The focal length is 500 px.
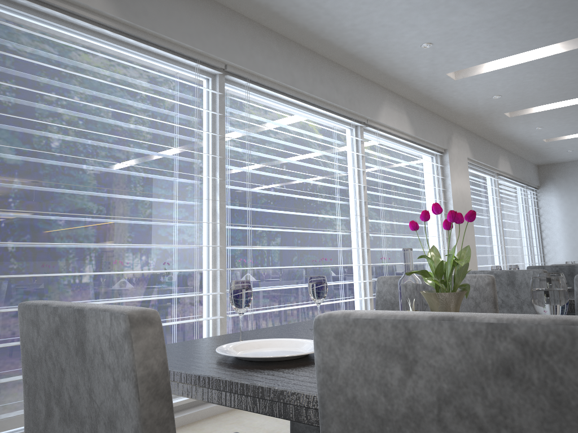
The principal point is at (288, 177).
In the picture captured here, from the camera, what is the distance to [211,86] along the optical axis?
3267 millimetres

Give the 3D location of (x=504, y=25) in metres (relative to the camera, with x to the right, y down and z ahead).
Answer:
(1.58, -1.12, 3.67)

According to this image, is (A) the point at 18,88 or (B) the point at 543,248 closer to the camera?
(A) the point at 18,88

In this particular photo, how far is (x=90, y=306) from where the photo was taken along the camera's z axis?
0.62 meters

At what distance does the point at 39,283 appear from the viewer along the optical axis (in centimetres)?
230

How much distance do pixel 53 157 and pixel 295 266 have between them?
1.83 m

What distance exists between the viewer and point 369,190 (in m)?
4.72

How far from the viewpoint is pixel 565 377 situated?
34 centimetres

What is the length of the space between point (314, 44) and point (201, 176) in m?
1.48

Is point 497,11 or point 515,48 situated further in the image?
point 515,48

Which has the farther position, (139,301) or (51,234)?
(139,301)

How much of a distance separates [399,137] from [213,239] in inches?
109

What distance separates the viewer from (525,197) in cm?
850

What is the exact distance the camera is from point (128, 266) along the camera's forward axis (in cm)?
267

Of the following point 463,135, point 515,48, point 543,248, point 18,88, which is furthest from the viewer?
point 543,248

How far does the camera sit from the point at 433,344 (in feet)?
1.29

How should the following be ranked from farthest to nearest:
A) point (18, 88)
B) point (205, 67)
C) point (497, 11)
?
point (497, 11), point (205, 67), point (18, 88)

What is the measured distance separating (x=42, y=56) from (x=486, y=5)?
2773 mm

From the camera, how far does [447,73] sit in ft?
15.2

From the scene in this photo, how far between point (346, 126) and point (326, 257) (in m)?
1.22

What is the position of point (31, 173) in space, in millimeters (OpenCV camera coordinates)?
(-1207, -18, 2342)

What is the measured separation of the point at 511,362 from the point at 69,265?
241cm

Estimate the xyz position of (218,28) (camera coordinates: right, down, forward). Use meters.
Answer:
(-0.45, -0.96, 3.20)
